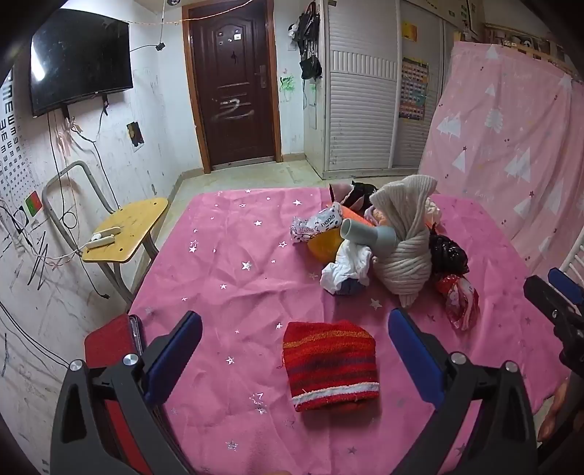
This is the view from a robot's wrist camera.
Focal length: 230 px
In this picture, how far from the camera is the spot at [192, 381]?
6.1 inches
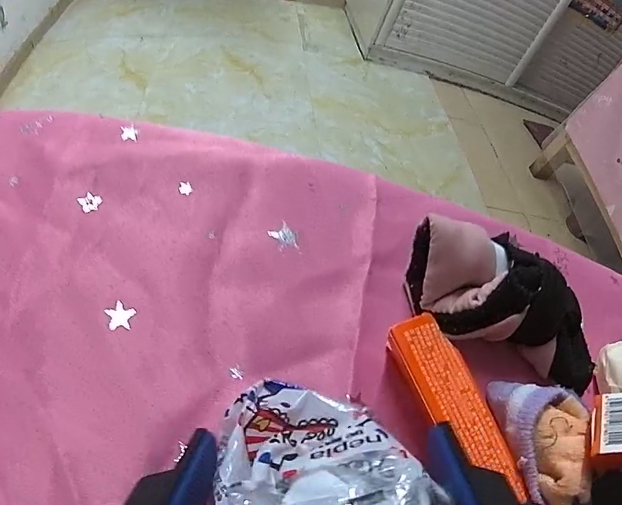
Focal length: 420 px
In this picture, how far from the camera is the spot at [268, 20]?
70.5 inches
